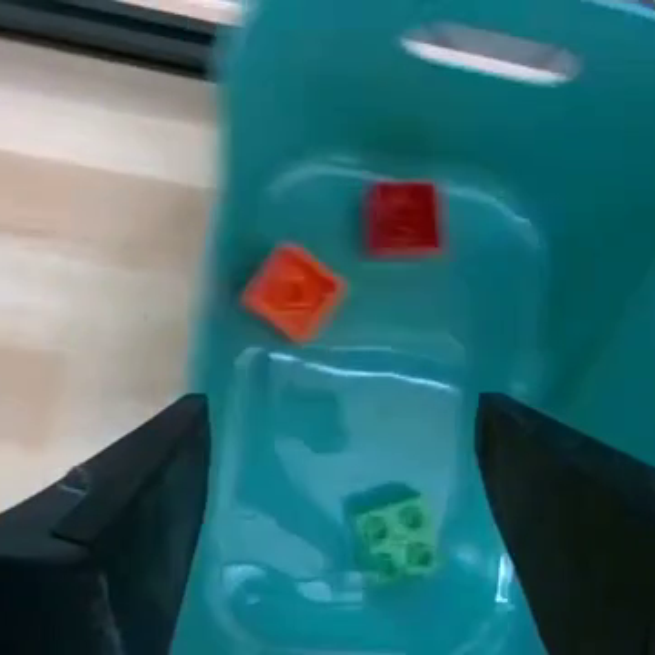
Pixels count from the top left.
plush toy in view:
Nope.
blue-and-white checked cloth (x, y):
Not in frame.
the red cube near [401, 217] grip opening:
34 millimetres.
